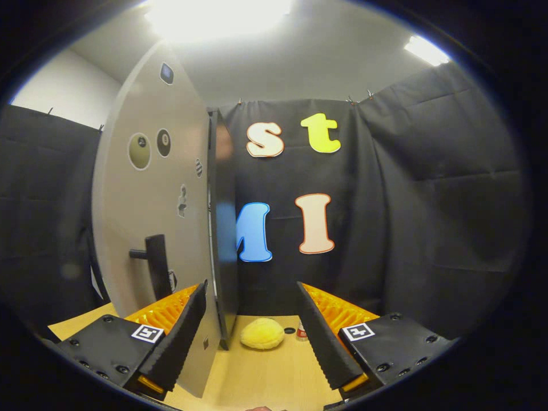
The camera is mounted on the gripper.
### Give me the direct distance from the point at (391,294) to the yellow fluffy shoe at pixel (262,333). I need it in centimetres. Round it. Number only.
66

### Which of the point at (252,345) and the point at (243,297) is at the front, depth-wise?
point at (252,345)

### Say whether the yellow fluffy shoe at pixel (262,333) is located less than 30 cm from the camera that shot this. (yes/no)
No

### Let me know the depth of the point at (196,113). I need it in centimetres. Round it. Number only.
39

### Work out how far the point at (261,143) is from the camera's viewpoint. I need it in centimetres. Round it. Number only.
96

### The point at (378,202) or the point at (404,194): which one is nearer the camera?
point at (404,194)

